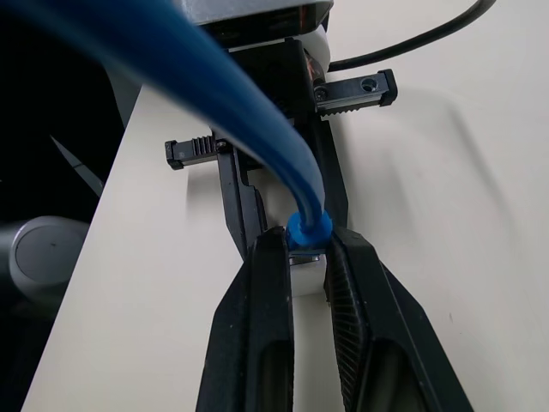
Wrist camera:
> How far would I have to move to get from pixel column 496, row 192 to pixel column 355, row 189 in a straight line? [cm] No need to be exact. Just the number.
7
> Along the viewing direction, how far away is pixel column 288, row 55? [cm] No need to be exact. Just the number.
12
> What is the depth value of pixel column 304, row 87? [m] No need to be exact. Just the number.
0.13
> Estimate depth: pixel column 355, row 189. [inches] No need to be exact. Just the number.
7
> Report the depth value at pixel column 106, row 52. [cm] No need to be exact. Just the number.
4
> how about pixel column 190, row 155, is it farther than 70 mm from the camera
yes
